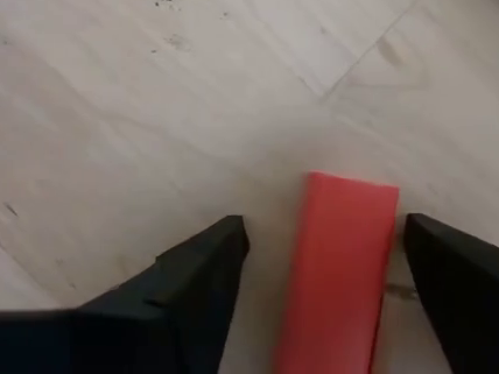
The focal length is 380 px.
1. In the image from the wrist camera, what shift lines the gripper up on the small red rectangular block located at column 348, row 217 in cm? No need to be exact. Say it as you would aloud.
Right zero centimetres and up one centimetre.
